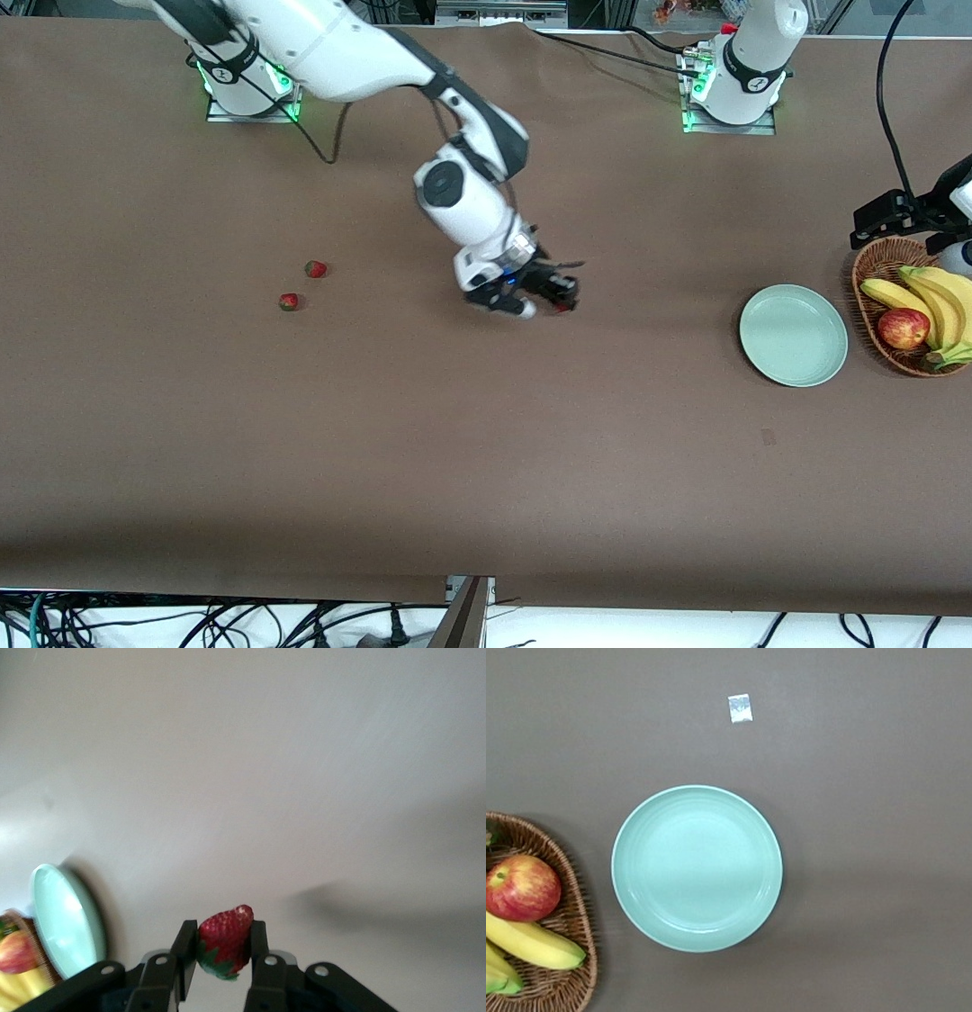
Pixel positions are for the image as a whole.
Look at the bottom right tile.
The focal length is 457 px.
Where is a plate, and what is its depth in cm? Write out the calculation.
Location: (696, 869)
Edges: (612, 869), (782, 869)
Size in pixels = 782 - 612 = 170 px
Physical size: about 19.5 cm
Distance from the camera = focal length * physical size / size in pixels = 457 * 19.5 / 170 = 52.4 cm
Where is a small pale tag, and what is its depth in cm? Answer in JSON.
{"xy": [738, 709], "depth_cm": 51.8}
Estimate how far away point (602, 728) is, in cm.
51.8
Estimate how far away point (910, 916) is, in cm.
56.5
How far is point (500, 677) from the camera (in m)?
0.51
